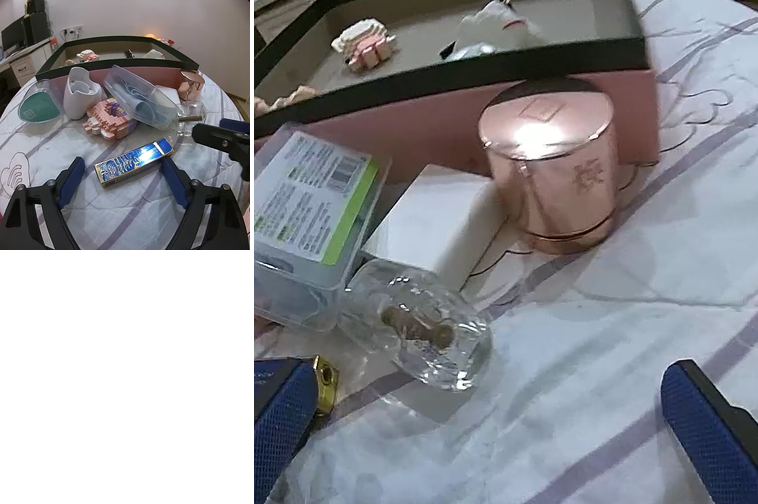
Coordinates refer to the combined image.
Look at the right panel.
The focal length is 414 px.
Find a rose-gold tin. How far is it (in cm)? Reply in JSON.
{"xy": [549, 170], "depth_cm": 12.5}
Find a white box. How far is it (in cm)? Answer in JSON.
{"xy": [435, 217], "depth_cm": 15.8}
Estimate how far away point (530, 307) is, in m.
0.144
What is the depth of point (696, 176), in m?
0.155
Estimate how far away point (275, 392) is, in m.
0.088
